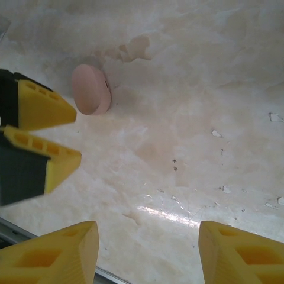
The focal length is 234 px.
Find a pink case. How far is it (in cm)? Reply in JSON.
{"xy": [91, 88], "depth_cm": 26.8}
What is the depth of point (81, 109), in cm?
27.5
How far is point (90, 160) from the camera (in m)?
0.301
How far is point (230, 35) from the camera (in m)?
0.210
